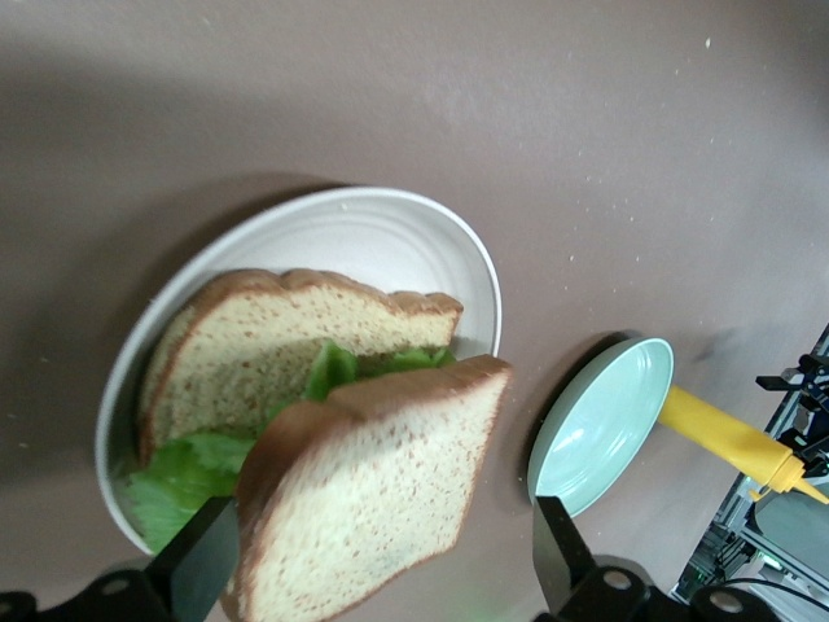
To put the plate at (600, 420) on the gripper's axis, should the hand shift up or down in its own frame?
down
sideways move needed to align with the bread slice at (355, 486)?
13 millimetres to the left
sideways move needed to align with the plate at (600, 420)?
187 millimetres to the right
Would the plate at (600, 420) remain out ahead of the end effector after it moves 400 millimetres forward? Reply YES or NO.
NO
